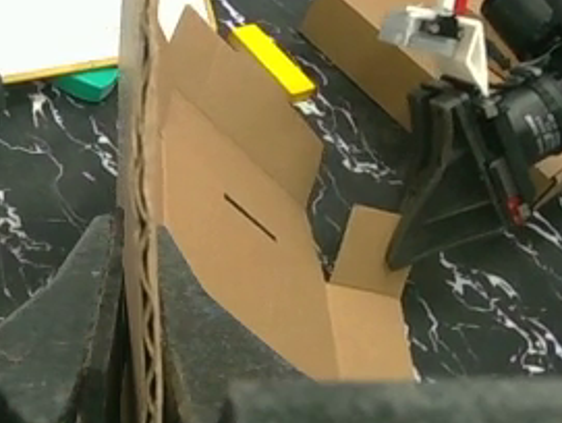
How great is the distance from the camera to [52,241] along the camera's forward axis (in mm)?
522

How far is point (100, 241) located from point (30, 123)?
18.82 inches

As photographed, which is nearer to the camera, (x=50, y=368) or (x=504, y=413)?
(x=504, y=413)

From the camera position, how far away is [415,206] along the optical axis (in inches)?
22.23

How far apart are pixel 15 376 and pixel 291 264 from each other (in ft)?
1.513

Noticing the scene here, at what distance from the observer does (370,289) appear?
59.6 centimetres

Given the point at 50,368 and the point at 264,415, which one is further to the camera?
the point at 50,368

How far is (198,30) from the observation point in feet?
1.739

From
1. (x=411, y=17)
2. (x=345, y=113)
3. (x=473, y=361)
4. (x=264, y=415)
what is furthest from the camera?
(x=345, y=113)

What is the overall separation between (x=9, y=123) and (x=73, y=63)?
0.068 metres

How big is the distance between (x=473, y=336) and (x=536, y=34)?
0.710ft

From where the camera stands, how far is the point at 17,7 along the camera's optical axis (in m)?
0.567

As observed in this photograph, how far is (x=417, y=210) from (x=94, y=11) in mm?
281

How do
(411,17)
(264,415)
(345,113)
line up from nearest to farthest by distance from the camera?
(264,415)
(411,17)
(345,113)

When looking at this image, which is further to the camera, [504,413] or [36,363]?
[36,363]

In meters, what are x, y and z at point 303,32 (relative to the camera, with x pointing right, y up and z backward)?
(0.021, 0.170, -0.774)

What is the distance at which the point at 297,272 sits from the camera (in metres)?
0.542

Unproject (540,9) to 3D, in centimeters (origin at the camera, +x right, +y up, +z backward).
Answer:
(17.4, 13.8, -57.7)

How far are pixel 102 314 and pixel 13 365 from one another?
0.019 m

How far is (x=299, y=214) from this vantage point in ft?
1.944

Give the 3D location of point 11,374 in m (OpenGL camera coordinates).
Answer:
(-0.026, -0.016, -0.077)

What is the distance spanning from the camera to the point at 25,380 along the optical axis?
3.01 inches

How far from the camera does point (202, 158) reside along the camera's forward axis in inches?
19.48
